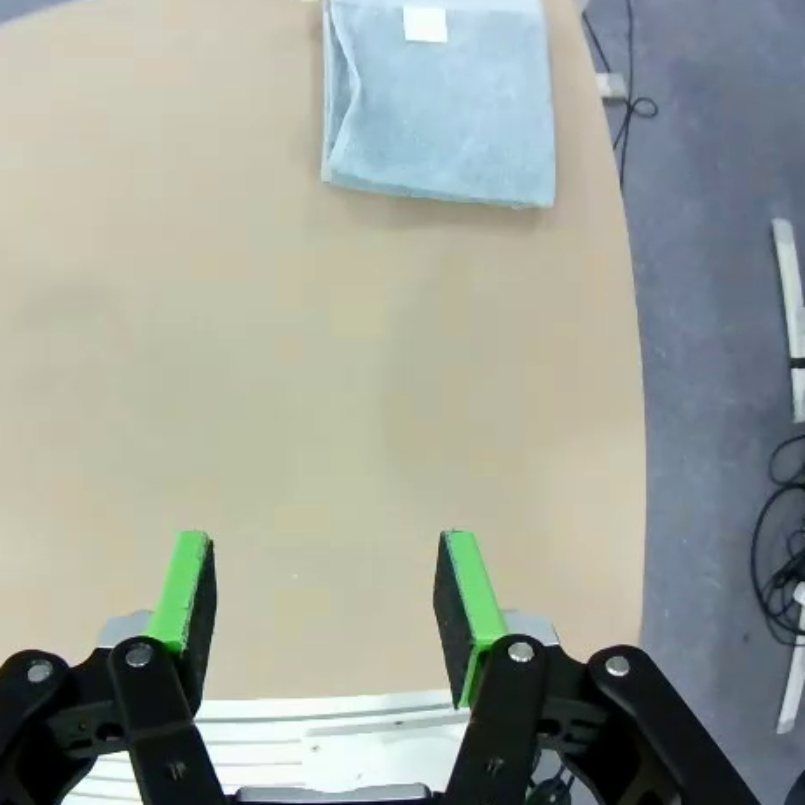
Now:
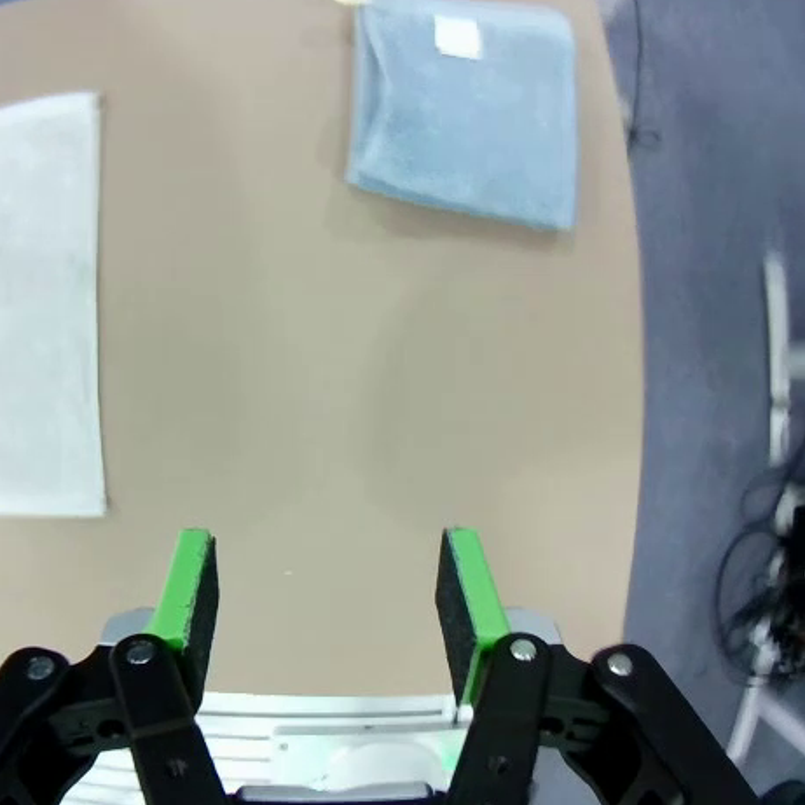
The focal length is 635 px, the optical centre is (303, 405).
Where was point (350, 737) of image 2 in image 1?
[381, 734]
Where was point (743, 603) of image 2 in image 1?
[781, 563]
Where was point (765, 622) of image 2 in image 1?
out of view
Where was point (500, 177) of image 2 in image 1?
[477, 161]
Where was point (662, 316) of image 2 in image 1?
[674, 284]
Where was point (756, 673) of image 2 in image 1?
[803, 631]
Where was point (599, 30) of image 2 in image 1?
[571, 4]
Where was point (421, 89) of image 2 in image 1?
[389, 81]
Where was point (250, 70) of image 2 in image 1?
[218, 79]
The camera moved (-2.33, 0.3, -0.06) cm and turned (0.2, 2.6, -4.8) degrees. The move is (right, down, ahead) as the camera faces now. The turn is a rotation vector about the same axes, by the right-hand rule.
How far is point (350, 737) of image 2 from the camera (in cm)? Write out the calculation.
In image 1: (381, 734)
Lens distortion: too large to triangulate
Estimated depth ≈ 60.1 cm
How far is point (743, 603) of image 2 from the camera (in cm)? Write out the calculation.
In image 1: (781, 563)
Lens distortion: too large to triangulate
Estimated depth ≈ 131.9 cm
